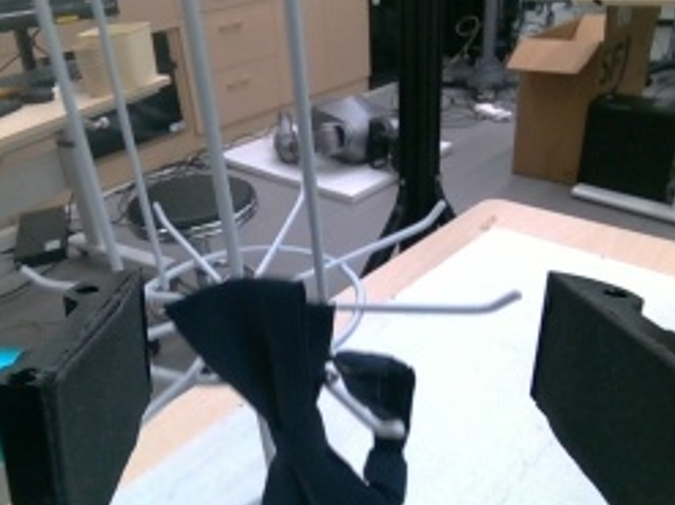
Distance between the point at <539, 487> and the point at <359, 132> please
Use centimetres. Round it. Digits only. 220
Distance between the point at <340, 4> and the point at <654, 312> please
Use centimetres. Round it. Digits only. 315
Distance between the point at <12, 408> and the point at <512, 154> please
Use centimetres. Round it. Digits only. 284
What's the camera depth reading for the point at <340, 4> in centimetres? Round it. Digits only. 336
